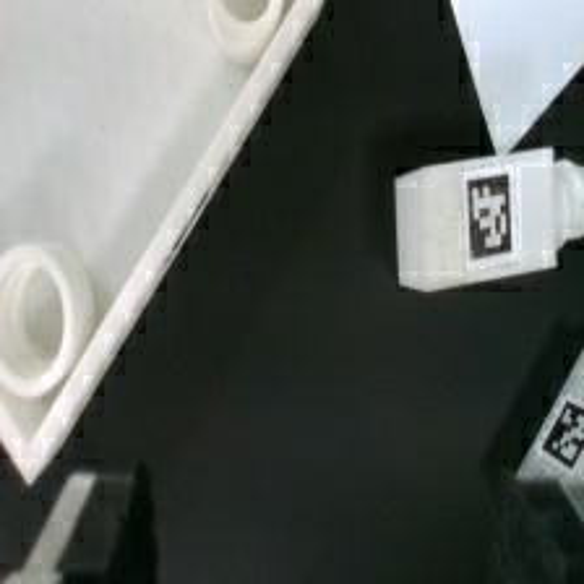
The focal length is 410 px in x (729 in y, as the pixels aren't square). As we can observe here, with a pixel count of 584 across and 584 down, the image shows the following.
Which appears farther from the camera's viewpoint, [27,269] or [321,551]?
[321,551]

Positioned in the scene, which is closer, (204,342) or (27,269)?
(27,269)

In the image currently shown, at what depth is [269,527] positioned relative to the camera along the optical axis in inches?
7.96

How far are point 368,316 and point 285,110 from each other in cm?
7.0

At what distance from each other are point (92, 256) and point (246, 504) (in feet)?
0.313

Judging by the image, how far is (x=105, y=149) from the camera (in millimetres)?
183

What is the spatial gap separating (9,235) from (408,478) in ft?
0.646

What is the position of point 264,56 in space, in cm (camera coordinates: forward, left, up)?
(16.7, 1.3, 5.3)

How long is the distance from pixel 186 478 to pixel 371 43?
0.486ft

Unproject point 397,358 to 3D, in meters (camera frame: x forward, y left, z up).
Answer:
(0.210, -0.052, -0.020)

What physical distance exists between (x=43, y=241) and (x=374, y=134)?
0.154 meters

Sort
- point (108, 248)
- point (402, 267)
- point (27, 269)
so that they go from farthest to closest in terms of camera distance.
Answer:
1. point (402, 267)
2. point (108, 248)
3. point (27, 269)

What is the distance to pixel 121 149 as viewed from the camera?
184 millimetres

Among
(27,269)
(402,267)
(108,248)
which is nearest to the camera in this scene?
(27,269)

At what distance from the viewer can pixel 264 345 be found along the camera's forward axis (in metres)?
0.199

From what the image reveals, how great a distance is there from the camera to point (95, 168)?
182 millimetres

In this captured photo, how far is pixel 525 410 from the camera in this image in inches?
8.76

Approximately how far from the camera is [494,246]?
0.605 feet

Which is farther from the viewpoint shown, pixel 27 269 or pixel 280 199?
pixel 280 199

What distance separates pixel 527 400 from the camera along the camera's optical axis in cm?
22.3

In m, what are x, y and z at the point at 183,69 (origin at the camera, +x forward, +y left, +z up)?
(0.186, 0.051, 0.055)

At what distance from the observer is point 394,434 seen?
211 mm

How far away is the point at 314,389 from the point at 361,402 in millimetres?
25
